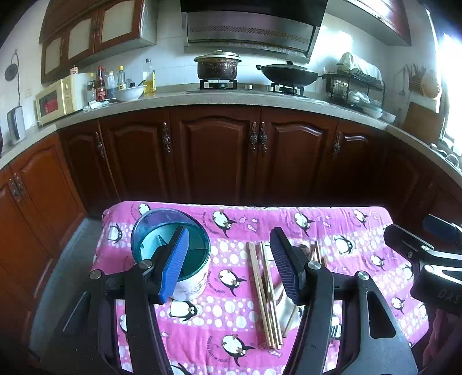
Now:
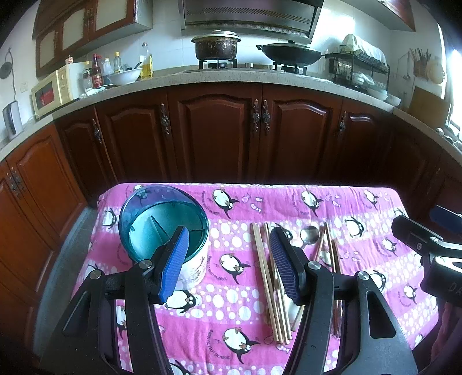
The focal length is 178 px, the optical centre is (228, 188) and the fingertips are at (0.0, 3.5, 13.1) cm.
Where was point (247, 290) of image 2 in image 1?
[242, 301]
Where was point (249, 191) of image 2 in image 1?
[246, 213]
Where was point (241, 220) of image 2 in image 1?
[238, 239]
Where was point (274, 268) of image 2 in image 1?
[267, 282]
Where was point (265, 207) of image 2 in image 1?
[260, 227]
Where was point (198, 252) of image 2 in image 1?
[201, 269]
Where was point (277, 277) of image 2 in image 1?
[270, 290]
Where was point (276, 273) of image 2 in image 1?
[269, 287]
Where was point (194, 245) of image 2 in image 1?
[197, 263]
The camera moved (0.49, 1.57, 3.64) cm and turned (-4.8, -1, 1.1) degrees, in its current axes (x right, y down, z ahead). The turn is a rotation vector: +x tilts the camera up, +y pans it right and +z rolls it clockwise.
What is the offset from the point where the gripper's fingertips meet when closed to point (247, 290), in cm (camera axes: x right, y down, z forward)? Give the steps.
In image 1: (242, 301)
Lens distortion: too large to triangulate
Depth ~ 25.5 cm
Right of the camera ~ 3.0 cm
Down from the camera ~ 16.6 cm
From the fingertips = (right, down, depth) - fingertips = (3.0, 16.6, 25.5) - (0.0, 3.5, 13.1) = (3.0, 13.1, 12.4) cm
Between the fingers? no
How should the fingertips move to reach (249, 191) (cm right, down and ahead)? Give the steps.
In image 1: (246, 213)
Lens distortion: small
Corrected for the turn = (246, 213) rotated by (4.8, 1, -1.1) degrees = (249, 198)
Disparity in y = 198 - 191 = 7 px, too small to triangulate
Depth ~ 37.1 cm
Right of the camera = (x - centre x) * depth / focal length = (249 - 228) * 37.1 / 178 = 4.4 cm
Down from the camera = (y - centre y) * depth / focal length = (191 - 188) * 37.1 / 178 = 0.6 cm
From the fingertips = (right, down, depth) - fingertips = (4.4, 0.6, 37.1) - (0.0, 3.5, 13.1) = (4.4, -2.9, 24.0) cm
Between the fingers? no
